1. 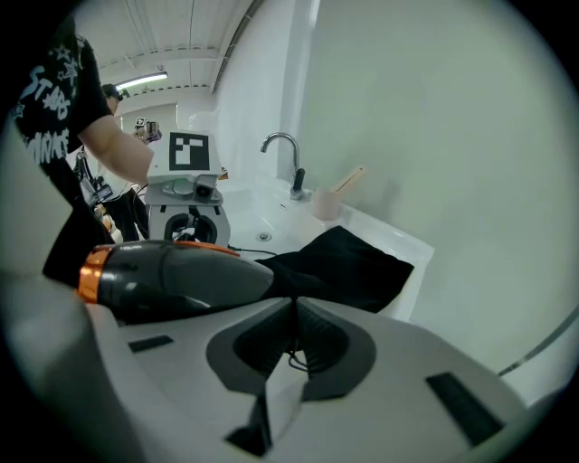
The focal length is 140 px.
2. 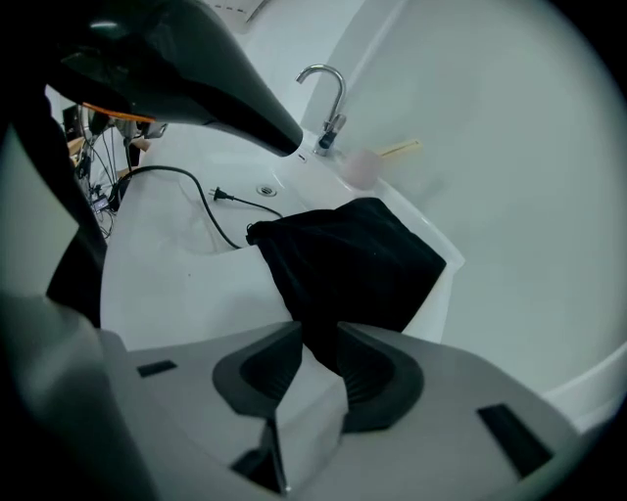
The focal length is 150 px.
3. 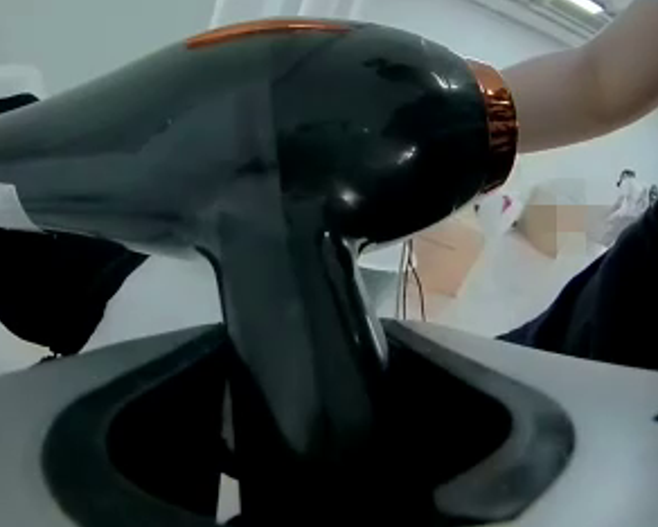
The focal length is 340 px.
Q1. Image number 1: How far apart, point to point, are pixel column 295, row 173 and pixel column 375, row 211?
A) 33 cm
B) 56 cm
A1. A

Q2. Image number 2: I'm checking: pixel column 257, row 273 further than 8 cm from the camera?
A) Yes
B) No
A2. A

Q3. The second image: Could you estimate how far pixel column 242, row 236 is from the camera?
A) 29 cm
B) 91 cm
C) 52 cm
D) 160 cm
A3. A

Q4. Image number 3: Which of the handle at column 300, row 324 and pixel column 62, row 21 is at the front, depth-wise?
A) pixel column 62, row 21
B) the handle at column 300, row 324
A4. B

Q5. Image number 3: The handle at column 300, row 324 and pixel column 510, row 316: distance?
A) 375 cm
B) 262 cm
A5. B

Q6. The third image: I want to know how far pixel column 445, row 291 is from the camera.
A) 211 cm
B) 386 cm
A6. A

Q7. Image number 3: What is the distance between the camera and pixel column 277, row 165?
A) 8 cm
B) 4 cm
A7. A

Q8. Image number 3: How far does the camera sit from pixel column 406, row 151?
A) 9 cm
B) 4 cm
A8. A

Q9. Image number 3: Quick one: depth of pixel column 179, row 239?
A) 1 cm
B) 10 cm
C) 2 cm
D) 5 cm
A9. B

